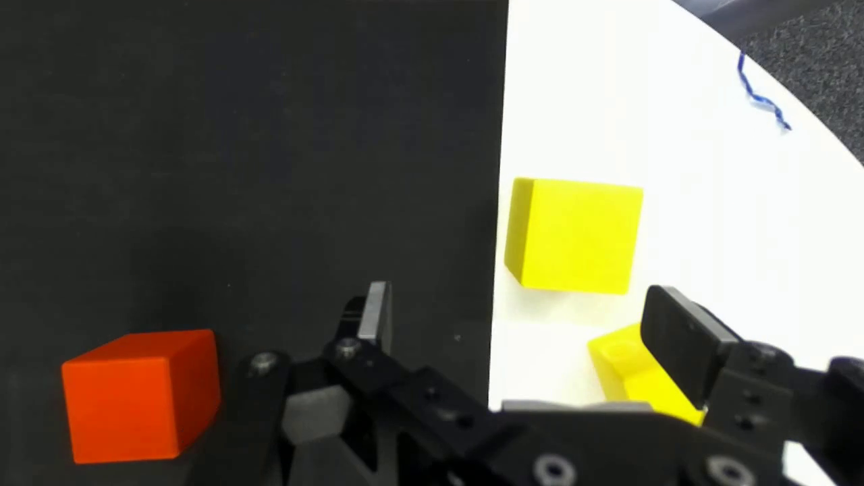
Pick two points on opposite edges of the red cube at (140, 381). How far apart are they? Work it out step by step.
Actual span ≈ 6.8 cm
Endpoints: (137, 333), (147, 461)
Span in pixels = √((147 - 137)² + (461 - 333)²) = 128 px
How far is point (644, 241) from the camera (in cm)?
27.9
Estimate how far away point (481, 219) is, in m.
0.274
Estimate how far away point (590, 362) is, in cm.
29.1
